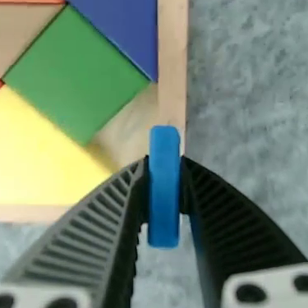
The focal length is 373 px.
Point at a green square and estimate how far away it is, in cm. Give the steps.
Location: (75, 77)
Edges: (34, 41), (114, 114)
Span in the image = sqrt((114 - 34)^2 + (114 - 41)^2) = 108 px
Actual span: about 3.4 cm
Distance from the camera = focal length * actual span / span in the image = 373 * 3.4 / 108 = 11.7 cm
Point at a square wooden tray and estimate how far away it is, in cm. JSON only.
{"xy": [171, 19], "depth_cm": 11.6}
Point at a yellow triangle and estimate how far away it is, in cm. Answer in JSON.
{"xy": [10, 159], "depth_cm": 13.8}
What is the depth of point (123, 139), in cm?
13.8
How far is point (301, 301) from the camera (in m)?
0.069
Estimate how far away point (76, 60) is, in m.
0.122
